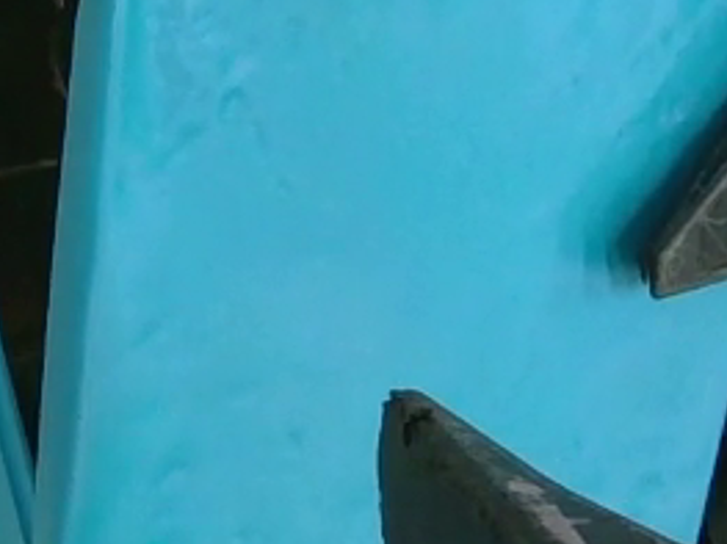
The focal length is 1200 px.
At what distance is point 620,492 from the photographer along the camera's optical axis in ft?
1.05

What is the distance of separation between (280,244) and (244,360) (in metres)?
0.03

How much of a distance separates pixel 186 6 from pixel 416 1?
1.95 inches

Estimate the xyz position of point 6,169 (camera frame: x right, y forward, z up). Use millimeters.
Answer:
(-82, 266, 24)

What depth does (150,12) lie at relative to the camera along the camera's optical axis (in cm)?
21.0

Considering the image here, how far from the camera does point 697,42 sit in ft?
0.95

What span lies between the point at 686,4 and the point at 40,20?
0.15m

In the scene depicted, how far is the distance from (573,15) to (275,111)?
7.3 cm

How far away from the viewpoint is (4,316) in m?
0.26

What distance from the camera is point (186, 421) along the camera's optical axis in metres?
0.24

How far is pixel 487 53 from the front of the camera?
255 mm

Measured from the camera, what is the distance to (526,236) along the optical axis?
27.8 cm

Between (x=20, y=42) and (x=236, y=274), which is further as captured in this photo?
(x=20, y=42)

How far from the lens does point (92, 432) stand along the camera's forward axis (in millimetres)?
231

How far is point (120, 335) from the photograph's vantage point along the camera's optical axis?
0.23m

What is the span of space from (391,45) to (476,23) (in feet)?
0.07

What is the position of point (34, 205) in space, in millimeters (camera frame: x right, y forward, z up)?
(-76, 269, 15)

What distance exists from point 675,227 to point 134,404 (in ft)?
0.43

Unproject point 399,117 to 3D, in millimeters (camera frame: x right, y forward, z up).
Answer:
(6, 248, 31)
